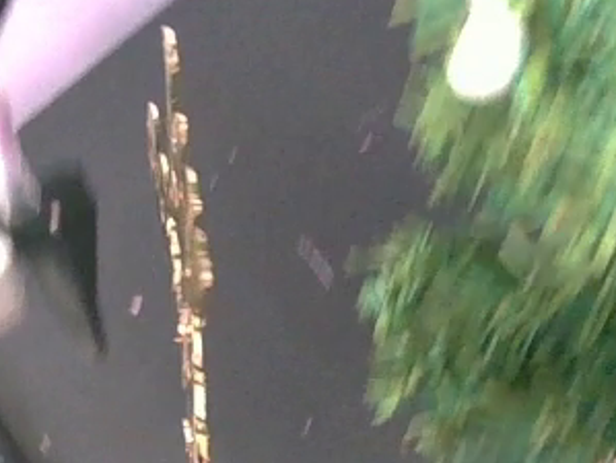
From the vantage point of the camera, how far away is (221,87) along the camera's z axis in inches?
26.10

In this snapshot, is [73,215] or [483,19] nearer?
[483,19]

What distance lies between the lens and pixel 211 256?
0.57 meters

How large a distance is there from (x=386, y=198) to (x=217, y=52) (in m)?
0.22

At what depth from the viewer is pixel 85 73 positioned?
0.72 m

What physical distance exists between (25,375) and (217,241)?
0.17 meters

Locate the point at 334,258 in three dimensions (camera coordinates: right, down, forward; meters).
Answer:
(0.016, 0.018, 0.544)

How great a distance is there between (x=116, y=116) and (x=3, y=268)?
472 millimetres

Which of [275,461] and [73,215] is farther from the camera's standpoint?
[275,461]

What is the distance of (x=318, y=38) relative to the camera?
667mm

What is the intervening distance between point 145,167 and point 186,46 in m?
0.13

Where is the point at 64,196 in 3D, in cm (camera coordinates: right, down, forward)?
(-9.4, -1.4, 30.2)

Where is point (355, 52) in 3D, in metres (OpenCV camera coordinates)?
(0.035, -0.140, 0.647)

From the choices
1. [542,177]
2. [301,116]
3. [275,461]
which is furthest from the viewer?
[301,116]

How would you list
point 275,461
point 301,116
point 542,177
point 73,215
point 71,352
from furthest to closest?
point 301,116, point 71,352, point 275,461, point 73,215, point 542,177

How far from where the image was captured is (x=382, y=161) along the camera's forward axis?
1.907ft

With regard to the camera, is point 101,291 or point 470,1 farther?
point 101,291

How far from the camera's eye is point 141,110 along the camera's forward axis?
67.4cm

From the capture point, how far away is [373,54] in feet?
2.10

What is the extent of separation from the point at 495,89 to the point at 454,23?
0.064 feet

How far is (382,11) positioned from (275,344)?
0.978 ft

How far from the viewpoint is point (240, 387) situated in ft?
1.66

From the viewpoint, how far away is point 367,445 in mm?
468
